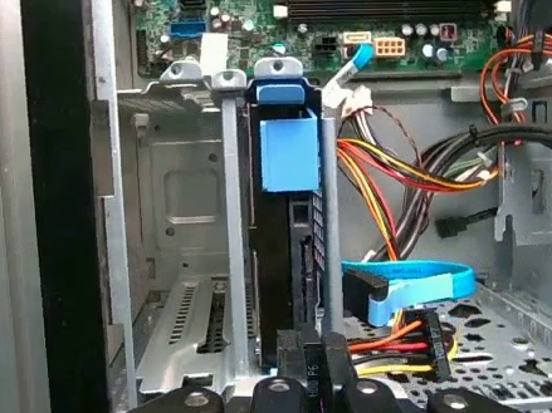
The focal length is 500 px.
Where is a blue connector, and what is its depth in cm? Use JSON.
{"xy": [182, 30], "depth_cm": 31.4}
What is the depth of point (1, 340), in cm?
33.9
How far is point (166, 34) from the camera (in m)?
0.314
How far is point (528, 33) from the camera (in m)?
0.327
